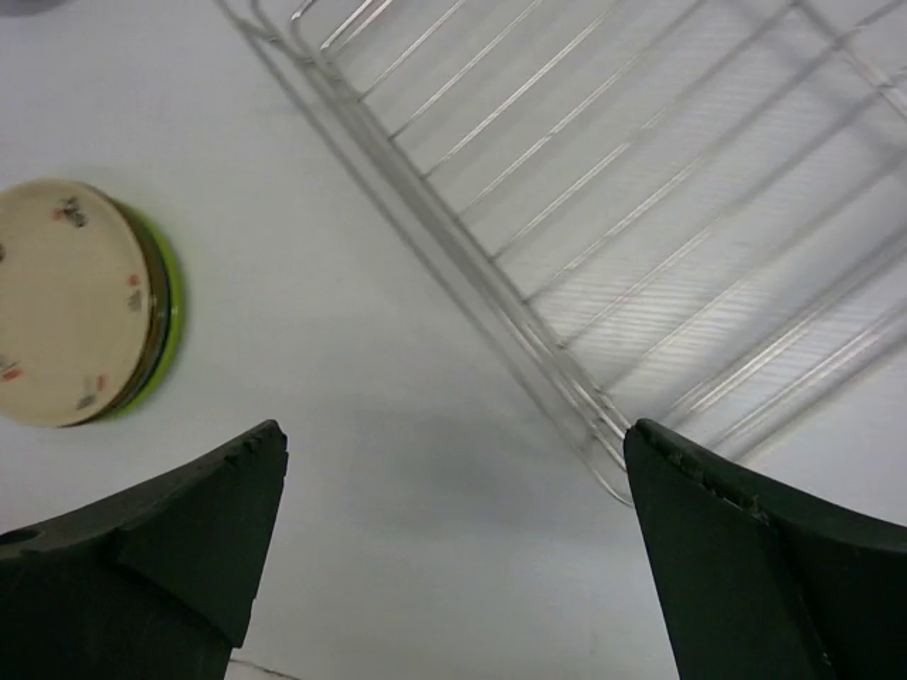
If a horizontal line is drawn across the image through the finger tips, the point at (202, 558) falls below it.
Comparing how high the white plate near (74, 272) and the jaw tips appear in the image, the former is higher.
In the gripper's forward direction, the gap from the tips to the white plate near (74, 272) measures 18.6 cm.
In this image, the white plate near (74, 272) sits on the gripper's left.
